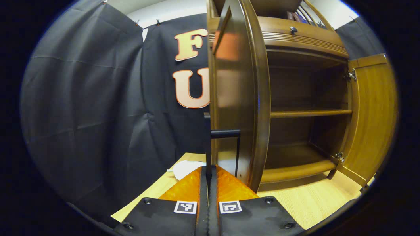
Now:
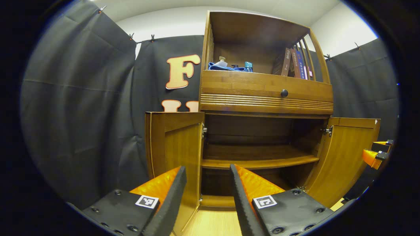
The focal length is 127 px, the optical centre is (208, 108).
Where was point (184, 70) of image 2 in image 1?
[192, 42]
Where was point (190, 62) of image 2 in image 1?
[198, 35]
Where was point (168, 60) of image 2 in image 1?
[176, 36]
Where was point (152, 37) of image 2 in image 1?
[158, 21]
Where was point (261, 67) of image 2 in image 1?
hidden
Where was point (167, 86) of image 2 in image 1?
[177, 58]
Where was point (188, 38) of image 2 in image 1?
[192, 17]
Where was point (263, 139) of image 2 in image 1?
[285, 100]
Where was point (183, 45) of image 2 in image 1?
[188, 23]
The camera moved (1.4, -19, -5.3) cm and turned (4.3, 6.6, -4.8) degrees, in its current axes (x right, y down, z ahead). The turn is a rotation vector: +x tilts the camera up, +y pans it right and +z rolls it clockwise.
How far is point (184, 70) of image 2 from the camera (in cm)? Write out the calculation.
Same point in image 1: (192, 42)
Lens distortion: too large to triangulate
Depth by eye ~ 97.2 cm
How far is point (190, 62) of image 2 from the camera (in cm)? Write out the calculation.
Same point in image 1: (198, 35)
Lens distortion: too large to triangulate
Depth by eye ~ 97.5 cm
